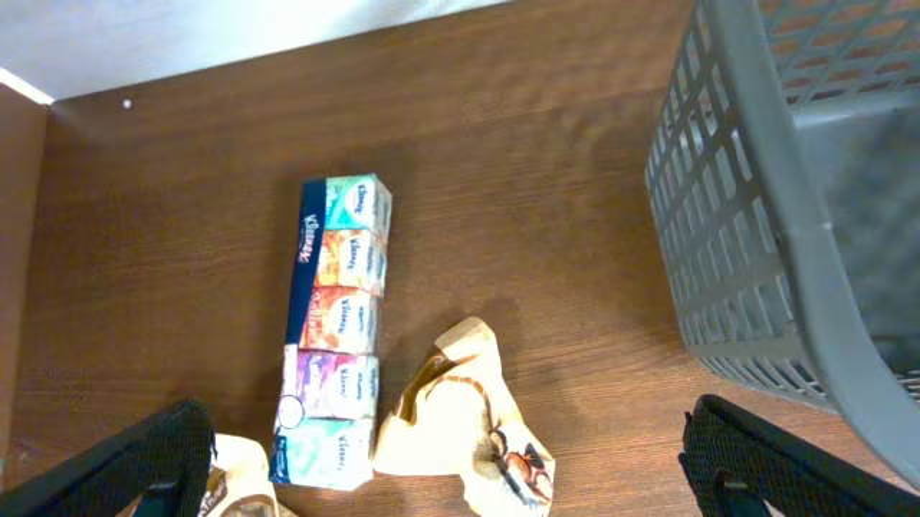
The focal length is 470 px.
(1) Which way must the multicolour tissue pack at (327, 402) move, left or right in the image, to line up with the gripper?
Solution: Right.
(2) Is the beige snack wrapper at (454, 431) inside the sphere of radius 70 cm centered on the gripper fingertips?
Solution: Yes.
